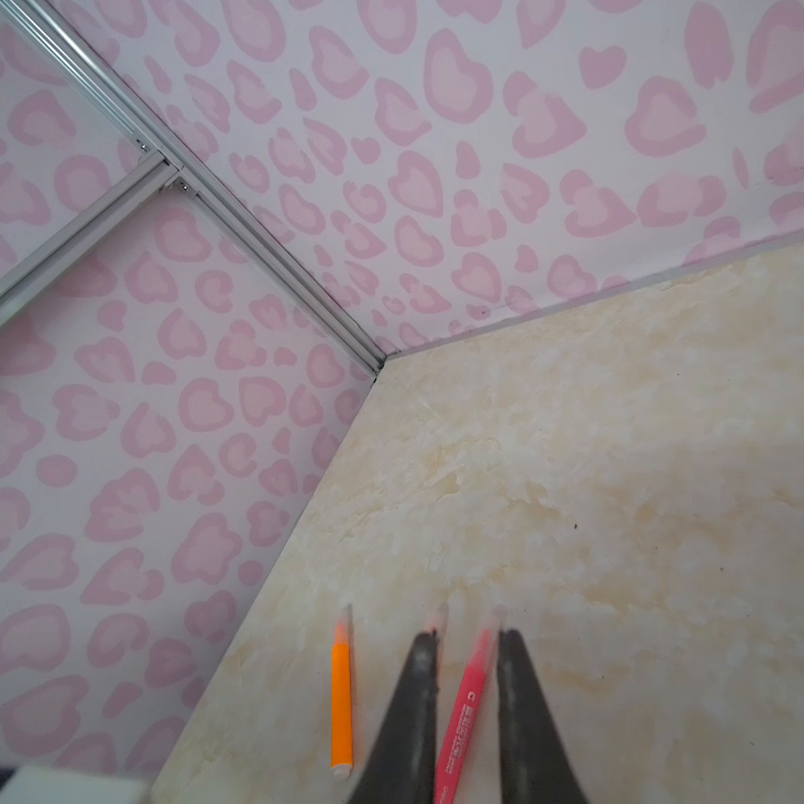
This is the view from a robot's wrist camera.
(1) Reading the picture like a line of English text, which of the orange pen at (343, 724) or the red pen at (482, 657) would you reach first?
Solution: the orange pen
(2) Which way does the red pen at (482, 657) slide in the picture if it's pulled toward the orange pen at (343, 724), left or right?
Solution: left
